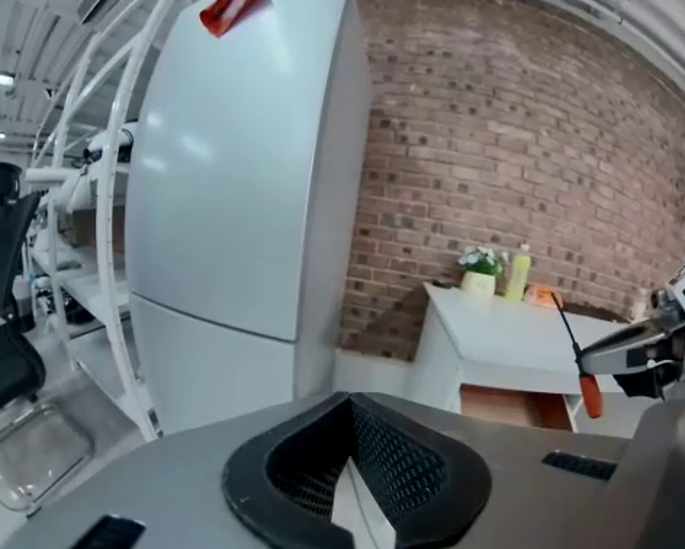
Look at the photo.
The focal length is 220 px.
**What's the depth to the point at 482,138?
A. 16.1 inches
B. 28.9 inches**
B.

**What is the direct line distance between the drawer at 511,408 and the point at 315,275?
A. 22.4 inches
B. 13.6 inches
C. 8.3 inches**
A.

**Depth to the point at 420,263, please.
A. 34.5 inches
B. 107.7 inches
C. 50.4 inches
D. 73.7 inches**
A.

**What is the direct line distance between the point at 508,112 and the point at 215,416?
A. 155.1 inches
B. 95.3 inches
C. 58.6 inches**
C.

